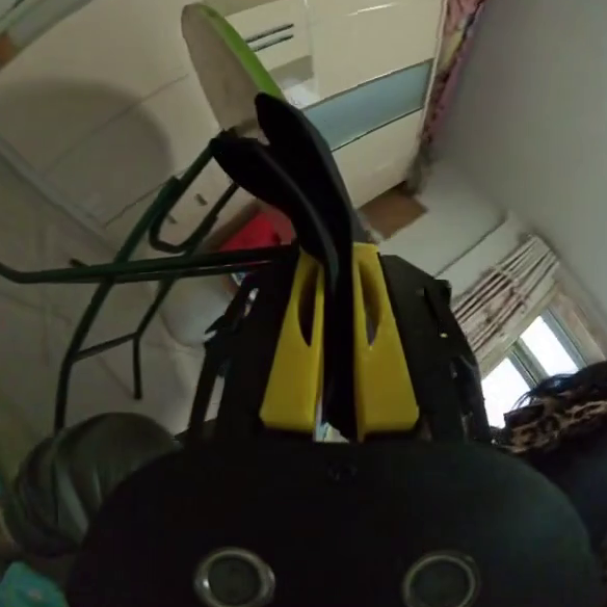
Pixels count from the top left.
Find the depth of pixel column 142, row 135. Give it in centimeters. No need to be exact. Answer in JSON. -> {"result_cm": 93}
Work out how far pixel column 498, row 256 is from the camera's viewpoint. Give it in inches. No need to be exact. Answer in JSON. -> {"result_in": 95}
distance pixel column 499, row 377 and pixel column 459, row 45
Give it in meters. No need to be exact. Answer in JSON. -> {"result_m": 2.89}
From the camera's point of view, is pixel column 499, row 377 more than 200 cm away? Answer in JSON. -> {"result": true}
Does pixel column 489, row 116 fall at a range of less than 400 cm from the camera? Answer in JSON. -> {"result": true}
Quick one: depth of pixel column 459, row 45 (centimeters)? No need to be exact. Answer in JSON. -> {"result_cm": 133}
